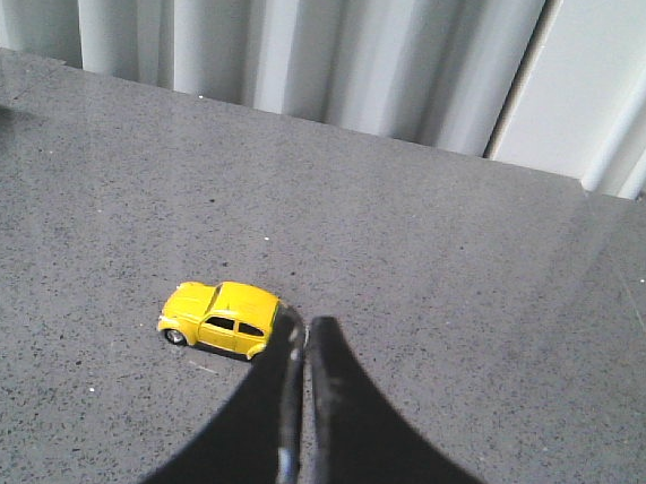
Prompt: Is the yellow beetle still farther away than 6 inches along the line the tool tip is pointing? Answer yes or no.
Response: yes

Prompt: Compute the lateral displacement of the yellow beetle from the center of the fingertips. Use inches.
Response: From here, 2.1 inches left.

